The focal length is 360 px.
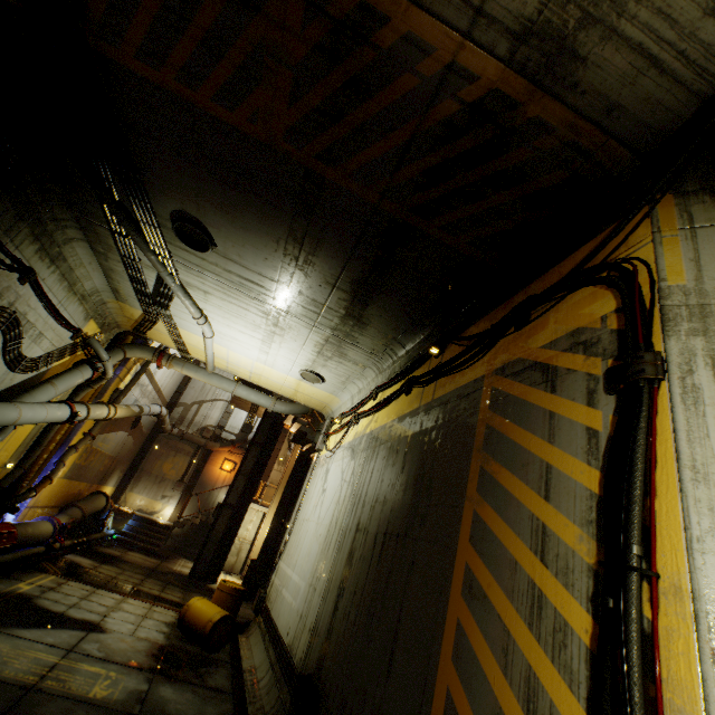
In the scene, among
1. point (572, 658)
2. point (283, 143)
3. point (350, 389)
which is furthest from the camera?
point (350, 389)

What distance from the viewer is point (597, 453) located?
2.68m

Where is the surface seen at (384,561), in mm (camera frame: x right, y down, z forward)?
(380, 2829, 4961)

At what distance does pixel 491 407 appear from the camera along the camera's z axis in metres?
4.20

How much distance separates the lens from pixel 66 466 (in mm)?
13453

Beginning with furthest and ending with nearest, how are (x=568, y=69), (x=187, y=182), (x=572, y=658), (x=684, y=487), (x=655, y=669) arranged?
(x=187, y=182), (x=568, y=69), (x=572, y=658), (x=684, y=487), (x=655, y=669)

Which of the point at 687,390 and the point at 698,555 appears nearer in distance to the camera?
the point at 698,555

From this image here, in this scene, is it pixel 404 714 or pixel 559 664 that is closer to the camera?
pixel 559 664

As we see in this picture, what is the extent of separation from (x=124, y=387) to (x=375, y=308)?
12.7 meters

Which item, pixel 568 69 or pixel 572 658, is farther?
pixel 568 69

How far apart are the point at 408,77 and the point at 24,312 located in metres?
9.38

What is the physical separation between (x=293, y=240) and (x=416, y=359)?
10.9 feet

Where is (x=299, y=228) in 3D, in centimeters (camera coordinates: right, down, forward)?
(-96, -215, 595)

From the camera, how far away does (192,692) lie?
250 inches

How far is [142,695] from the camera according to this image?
5719 mm

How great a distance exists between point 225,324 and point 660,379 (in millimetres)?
9517

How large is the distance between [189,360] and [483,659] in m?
12.8

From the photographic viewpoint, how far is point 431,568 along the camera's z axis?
393cm

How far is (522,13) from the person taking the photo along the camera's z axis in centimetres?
303

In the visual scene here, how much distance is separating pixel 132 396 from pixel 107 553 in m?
6.49

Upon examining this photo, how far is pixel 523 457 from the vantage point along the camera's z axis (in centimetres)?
337

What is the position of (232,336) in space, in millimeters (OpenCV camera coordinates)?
(-3656, -607, 10492)

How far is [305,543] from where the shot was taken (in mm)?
9195
